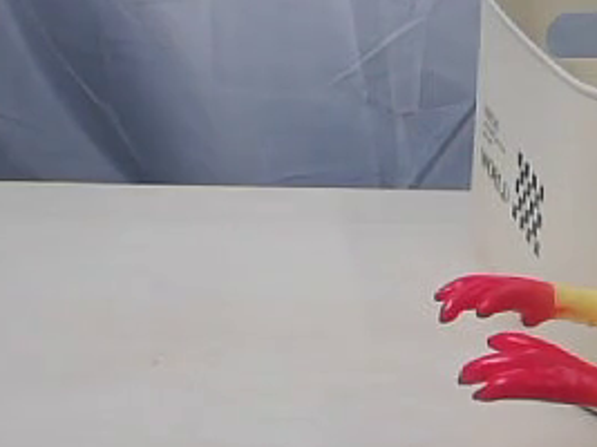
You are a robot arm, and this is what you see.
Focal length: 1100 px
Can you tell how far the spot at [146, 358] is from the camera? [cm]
51.2 cm

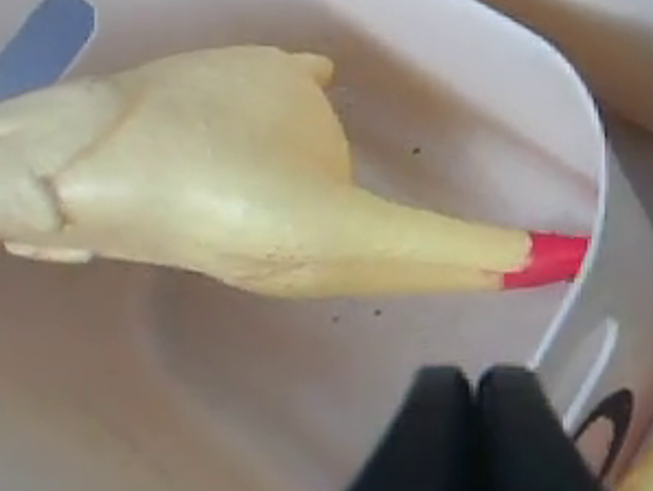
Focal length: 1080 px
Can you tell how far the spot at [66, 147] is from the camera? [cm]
33.3 cm

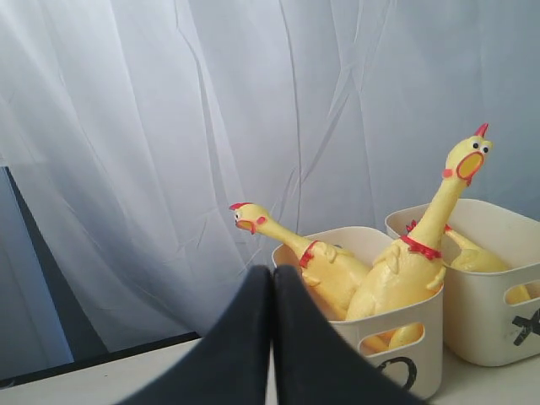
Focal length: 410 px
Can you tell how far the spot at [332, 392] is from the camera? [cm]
6.1 cm

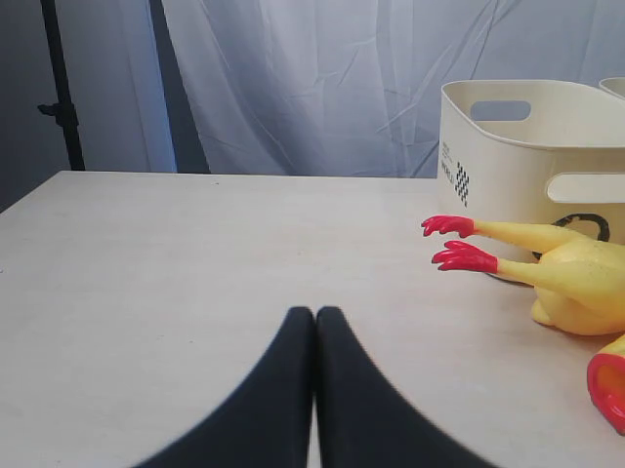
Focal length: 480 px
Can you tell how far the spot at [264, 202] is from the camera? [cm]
62.6 cm

